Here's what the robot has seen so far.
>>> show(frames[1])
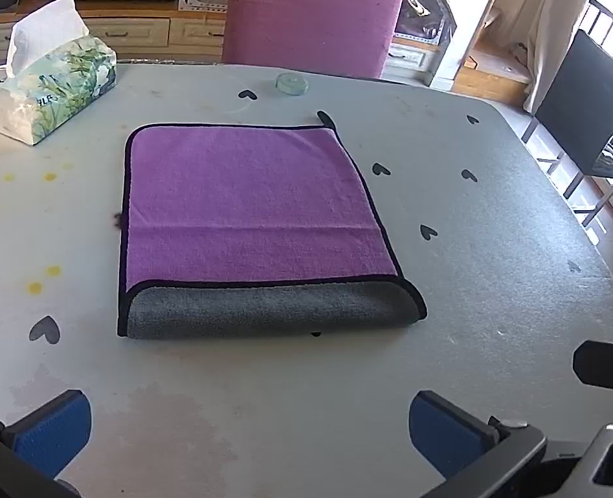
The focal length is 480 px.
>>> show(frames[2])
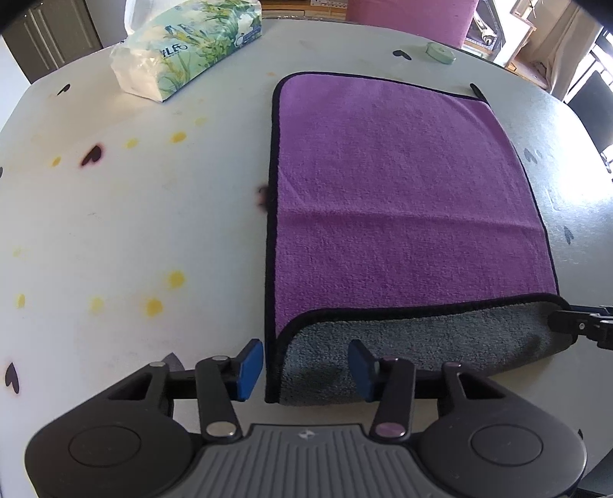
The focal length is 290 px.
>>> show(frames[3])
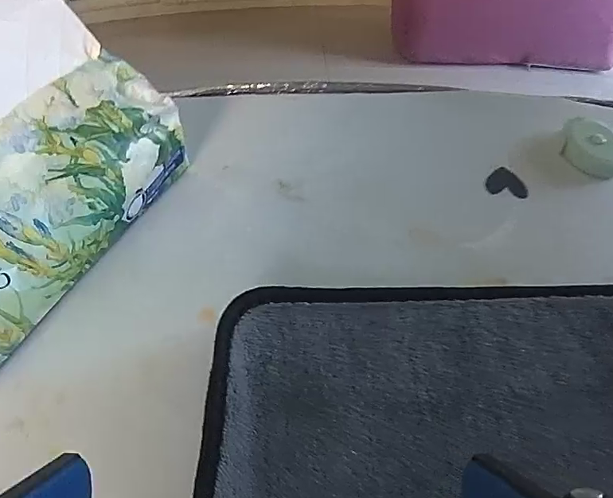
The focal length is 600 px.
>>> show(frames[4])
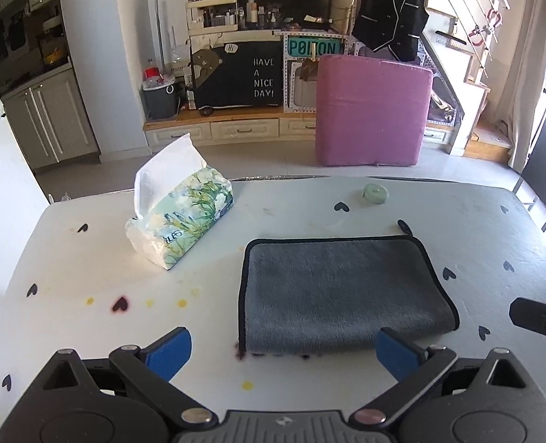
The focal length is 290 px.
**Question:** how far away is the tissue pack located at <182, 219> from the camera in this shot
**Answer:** Relative to the camera, the tissue pack located at <182, 219> sits at a depth of 41.2 centimetres.

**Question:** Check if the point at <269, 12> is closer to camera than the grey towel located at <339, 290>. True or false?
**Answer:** false

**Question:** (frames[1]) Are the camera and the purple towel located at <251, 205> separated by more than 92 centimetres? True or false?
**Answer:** false

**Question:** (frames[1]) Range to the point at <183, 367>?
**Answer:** The distance between the lens and the point at <183, 367> is 38.5 centimetres.

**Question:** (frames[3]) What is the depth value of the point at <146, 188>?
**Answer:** The distance between the lens and the point at <146, 188> is 31.2 centimetres.

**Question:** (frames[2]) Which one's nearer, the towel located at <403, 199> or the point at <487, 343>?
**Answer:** In the comparison between the towel located at <403, 199> and the point at <487, 343>, the closer to the camera is the point at <487, 343>.

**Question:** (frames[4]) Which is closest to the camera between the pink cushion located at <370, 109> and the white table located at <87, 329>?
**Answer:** Out of the pink cushion located at <370, 109> and the white table located at <87, 329>, closest to the camera is the white table.

